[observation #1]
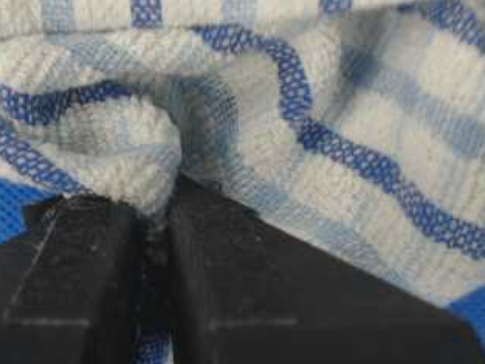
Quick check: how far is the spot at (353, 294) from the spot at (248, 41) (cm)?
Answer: 6.9 centimeters
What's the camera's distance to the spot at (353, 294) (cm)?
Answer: 9.4 centimeters
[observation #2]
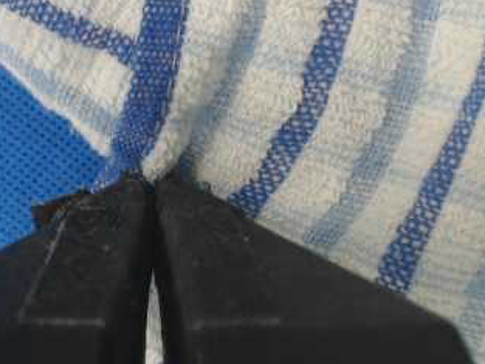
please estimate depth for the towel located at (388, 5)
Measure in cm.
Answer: 16.5 centimeters
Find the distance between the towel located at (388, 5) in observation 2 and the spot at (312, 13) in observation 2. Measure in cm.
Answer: 1.2 centimeters
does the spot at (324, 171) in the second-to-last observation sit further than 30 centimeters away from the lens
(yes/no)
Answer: no
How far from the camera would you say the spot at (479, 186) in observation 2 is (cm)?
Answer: 16.9 centimeters
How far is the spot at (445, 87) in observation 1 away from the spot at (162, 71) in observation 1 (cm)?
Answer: 4.6 centimeters
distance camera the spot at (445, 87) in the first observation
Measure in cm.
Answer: 16.4 centimeters
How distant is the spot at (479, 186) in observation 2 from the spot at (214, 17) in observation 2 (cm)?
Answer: 5.1 centimeters
